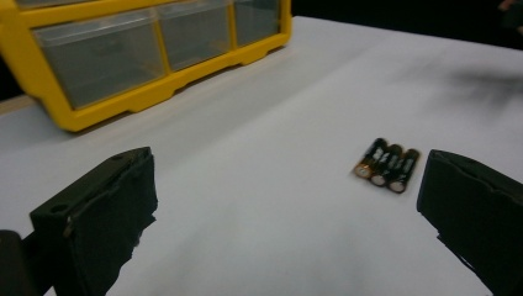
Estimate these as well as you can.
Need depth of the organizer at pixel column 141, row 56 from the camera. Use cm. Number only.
31.0
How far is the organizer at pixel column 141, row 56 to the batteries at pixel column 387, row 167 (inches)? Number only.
11.3
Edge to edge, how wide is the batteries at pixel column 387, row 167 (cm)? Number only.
3.9
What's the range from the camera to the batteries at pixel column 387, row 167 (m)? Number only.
0.218
